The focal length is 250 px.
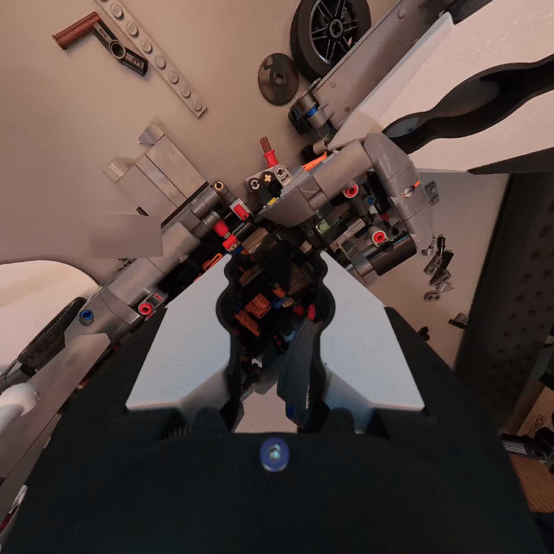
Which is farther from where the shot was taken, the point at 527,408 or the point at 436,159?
the point at 527,408

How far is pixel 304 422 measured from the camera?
0.430ft

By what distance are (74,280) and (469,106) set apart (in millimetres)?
239

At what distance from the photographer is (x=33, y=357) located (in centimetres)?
12.9

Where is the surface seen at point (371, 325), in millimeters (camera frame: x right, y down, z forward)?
(32, 16, 84)

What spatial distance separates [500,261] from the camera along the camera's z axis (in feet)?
0.750

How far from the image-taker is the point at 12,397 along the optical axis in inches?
3.24

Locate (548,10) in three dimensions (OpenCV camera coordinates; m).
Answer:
(0.084, -0.082, 0.078)

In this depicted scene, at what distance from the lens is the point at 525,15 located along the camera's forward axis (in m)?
0.080

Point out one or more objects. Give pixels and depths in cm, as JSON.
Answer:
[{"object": "lego car", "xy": [301, 204], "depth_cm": 12.0}]

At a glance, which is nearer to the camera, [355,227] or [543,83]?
[543,83]

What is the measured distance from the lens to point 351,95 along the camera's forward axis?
0.129 metres

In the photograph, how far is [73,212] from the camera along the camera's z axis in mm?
150

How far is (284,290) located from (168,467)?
0.113 metres

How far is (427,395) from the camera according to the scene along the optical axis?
0.207ft

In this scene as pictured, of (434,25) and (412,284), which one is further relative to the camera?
(412,284)

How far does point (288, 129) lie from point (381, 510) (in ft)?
0.584

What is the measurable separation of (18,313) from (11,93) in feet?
0.412
